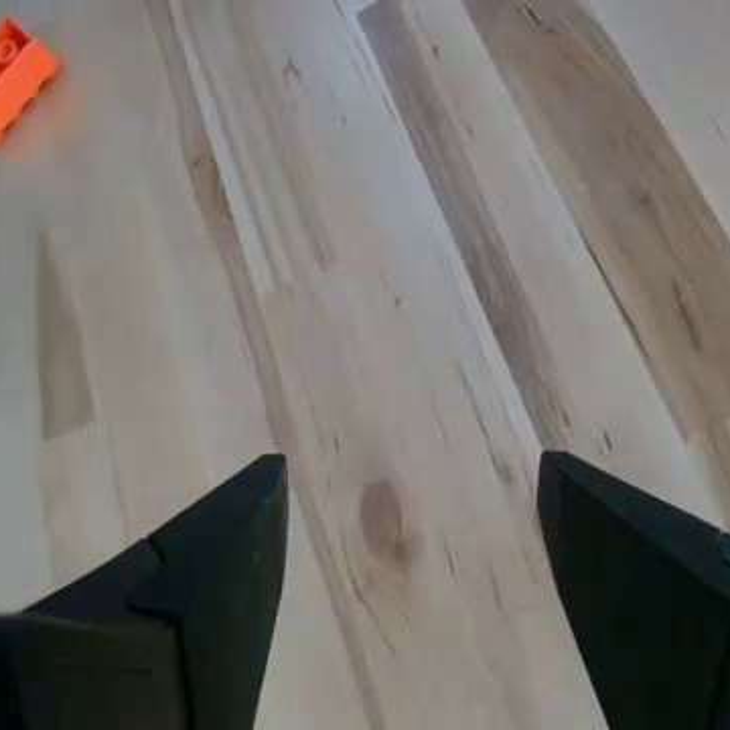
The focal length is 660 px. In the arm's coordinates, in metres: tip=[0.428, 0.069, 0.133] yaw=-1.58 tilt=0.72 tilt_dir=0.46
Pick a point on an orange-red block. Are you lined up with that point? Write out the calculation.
Orange-red block: pixel (11, 67)
Where the gripper would land if lowered straight down: (533, 517)
Error right in the picture ≈ -0.249 m
Error up in the picture ≈ 0.233 m
Picture right, in the arm's axes = (cos(yaw), sin(yaw)) = (cos(-1.58), sin(-1.58)) = (-0.009, -1.000)
Picture up, in the arm's axes = (-sin(yaw), cos(yaw)) = (1.000, -0.009)
Move = error right × picture right + error up × picture up = -0.249 × (-0.009, -1.000) + 0.233 × (1.000, -0.009) = (0.235, 0.247) m
Target = tip + move = (0.428, 0.069) + (0.235, 0.247) = (0.663, 0.316) m
Length of the move = √(0.235² + 0.247²) = 0.341 m
Lined up (within 0.02 m)? 0.341 ≥ 0.02, so no
